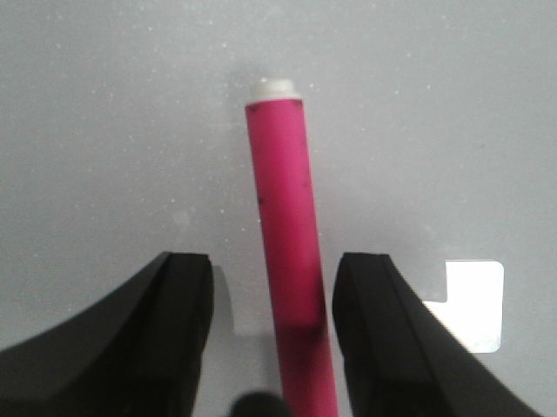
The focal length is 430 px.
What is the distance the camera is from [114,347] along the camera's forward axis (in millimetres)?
74

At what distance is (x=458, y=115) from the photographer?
11.8 centimetres

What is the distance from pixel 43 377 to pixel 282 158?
0.210ft

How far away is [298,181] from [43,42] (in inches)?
3.12

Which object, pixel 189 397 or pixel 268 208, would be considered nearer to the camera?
pixel 189 397

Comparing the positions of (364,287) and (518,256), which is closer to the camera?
(364,287)

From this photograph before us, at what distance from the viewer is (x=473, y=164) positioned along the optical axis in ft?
0.392

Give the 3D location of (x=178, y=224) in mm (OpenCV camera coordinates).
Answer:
(-29, 10, 122)

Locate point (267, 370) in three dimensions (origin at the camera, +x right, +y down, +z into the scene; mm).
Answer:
(-3, 54, 128)

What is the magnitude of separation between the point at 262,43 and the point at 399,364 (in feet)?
0.280

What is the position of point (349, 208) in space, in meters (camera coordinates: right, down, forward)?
(0.020, 0.006, 0.121)

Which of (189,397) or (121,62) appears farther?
(121,62)

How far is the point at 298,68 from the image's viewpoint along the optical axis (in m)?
0.117

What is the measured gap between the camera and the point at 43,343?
7.2 centimetres

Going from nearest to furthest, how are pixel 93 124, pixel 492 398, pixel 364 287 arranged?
1. pixel 492 398
2. pixel 364 287
3. pixel 93 124

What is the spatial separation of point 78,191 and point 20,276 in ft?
0.099

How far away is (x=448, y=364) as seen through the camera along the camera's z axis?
0.075 meters

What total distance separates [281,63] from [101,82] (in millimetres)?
50

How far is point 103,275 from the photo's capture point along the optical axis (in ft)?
0.404

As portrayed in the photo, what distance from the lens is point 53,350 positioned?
70 millimetres

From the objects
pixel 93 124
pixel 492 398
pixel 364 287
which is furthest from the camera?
pixel 93 124

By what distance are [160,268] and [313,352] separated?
4.5 cm

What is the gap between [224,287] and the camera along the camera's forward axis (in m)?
0.124
